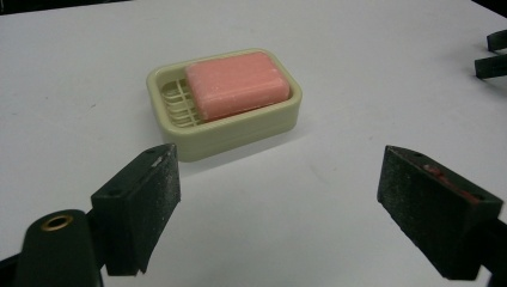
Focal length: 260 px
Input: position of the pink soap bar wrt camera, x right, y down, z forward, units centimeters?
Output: [-1.2, -4.7, 20.6]
